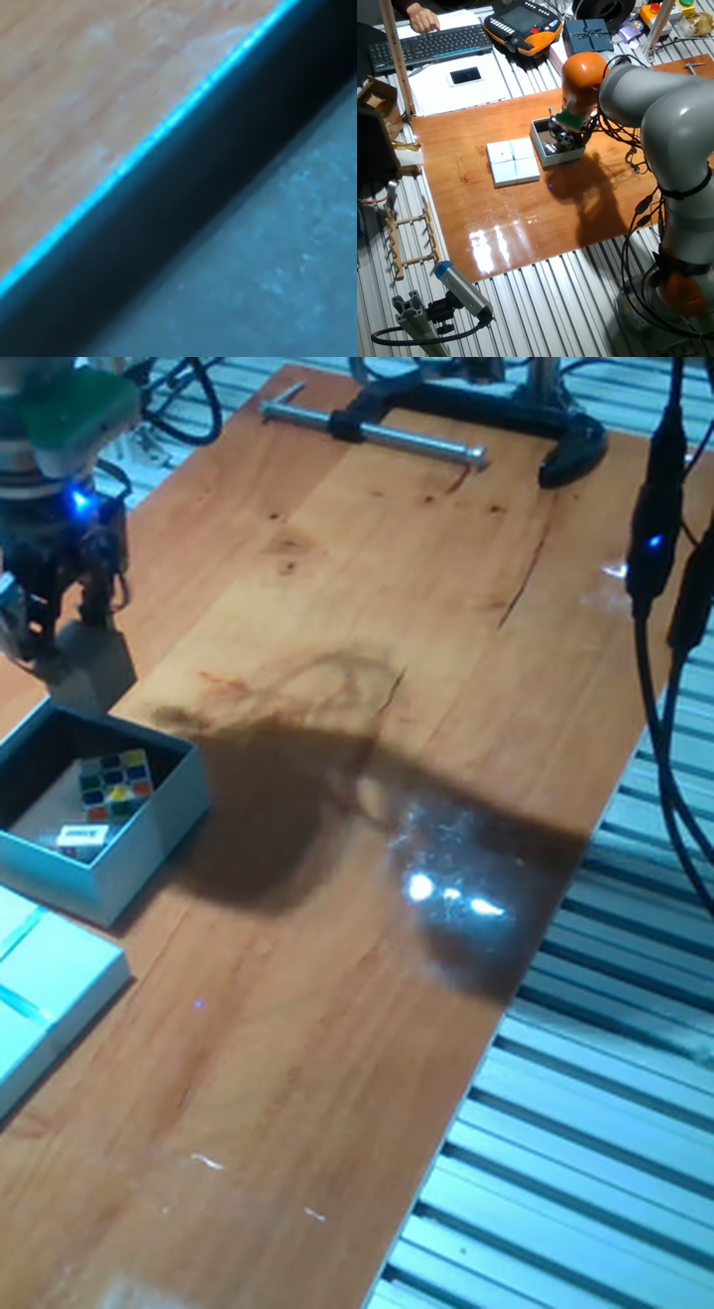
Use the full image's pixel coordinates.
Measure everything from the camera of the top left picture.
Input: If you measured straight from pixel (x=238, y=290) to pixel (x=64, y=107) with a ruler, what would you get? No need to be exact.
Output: Around 6 centimetres
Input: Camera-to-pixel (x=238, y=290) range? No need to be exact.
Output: Around 25 centimetres
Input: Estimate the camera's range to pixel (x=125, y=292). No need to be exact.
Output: Around 25 centimetres
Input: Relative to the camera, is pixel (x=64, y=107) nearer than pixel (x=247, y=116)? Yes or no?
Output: No
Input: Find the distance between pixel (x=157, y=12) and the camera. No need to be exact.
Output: Around 27 centimetres
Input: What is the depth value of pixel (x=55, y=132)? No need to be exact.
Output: Around 27 centimetres
